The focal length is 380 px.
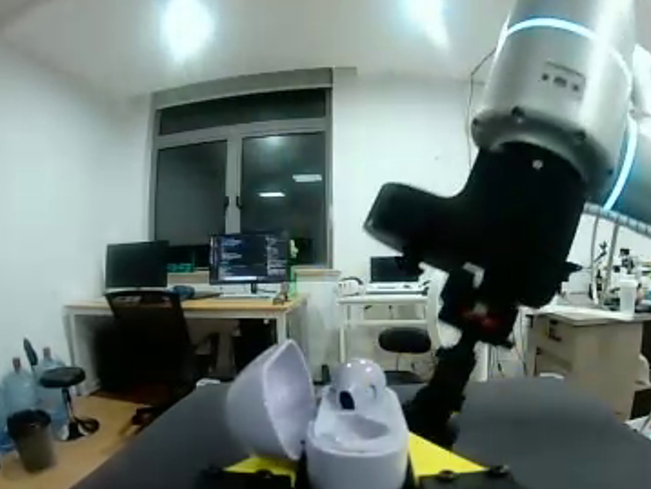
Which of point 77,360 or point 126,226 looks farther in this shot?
point 126,226

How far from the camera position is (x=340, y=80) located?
9.732ft

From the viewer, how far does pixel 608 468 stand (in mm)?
273

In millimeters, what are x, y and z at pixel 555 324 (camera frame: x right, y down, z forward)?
(975, 318, 1388)

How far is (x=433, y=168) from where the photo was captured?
2848mm

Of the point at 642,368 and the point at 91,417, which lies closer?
the point at 642,368

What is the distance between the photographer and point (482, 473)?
0.246ft

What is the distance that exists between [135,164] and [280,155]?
1.36 m

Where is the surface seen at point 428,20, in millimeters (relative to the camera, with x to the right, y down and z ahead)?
(637, -1505, 2162)

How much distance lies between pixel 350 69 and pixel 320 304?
1.93m

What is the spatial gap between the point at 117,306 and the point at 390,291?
1.59 metres

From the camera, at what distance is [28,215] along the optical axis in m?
1.97

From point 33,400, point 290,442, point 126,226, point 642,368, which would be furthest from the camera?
point 126,226

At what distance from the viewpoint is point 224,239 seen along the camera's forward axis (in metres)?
2.55

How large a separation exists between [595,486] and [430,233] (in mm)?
323

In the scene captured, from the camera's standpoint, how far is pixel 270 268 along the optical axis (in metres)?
2.49

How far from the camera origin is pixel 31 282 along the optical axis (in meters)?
1.97

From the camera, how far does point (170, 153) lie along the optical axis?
10.642 ft

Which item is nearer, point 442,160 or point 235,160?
point 442,160

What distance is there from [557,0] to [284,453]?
11.07 inches

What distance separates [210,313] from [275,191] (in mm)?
1336

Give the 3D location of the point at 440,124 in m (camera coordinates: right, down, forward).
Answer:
(0.897, -0.976, 2.855)

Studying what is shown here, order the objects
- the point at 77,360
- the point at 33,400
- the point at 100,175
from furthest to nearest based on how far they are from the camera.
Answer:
the point at 100,175 > the point at 77,360 > the point at 33,400
